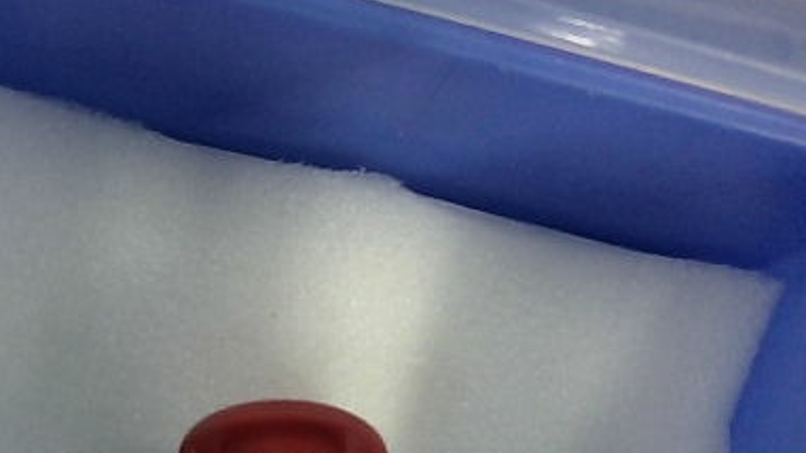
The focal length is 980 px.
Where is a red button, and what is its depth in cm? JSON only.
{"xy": [276, 428], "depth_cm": 17.0}
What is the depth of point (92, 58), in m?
0.172
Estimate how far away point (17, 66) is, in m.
0.178
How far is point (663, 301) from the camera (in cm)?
20.0
